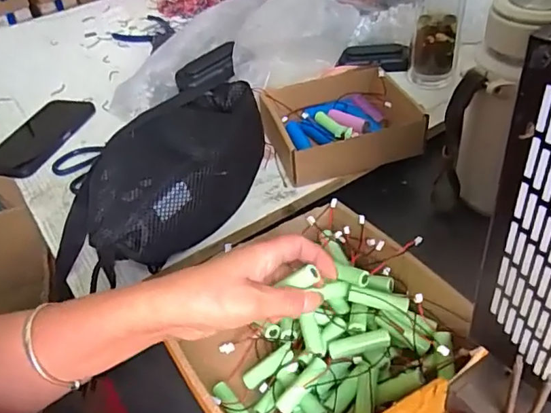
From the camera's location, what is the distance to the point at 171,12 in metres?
1.07

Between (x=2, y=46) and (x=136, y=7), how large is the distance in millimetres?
287

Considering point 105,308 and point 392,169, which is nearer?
point 105,308

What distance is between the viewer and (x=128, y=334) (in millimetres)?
354

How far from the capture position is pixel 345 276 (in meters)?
0.45

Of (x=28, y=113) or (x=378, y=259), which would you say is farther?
(x=28, y=113)

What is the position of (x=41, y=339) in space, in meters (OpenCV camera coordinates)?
(-0.159, 0.091, 0.353)

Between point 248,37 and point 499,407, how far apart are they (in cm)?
66.7

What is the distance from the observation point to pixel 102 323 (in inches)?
13.82

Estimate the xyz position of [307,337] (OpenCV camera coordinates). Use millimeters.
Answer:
(25, 103, 410)

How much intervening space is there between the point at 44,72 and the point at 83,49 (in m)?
0.10

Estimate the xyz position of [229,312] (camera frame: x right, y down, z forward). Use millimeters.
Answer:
(-30, 70, 344)

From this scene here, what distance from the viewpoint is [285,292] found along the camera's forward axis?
1.202 feet

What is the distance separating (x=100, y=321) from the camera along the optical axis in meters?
0.35

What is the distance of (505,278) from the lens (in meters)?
0.18

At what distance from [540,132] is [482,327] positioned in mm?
91

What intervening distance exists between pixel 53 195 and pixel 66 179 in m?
0.03

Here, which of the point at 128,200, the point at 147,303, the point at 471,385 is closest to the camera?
the point at 471,385

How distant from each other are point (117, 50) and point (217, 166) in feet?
1.79

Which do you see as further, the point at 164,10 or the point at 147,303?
the point at 164,10

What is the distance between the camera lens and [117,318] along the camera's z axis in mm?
350

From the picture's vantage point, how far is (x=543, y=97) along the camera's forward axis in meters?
0.14

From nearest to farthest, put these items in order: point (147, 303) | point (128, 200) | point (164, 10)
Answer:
point (147, 303) < point (128, 200) < point (164, 10)
